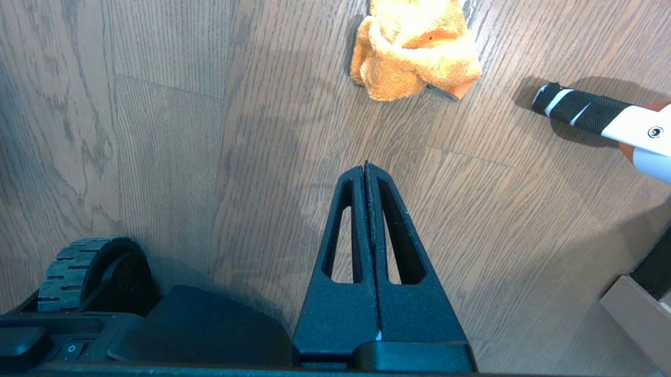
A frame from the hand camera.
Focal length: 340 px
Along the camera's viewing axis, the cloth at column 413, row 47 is 13 inches out.
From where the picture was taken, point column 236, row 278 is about 21 inches away.
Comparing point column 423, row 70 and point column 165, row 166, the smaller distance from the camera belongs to point column 423, row 70.
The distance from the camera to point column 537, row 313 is 21 inches.
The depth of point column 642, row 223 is 18 inches.
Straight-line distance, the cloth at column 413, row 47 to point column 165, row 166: 14 inches.
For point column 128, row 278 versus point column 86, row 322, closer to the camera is point column 86, row 322.
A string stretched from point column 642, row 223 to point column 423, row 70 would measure 16 inches.
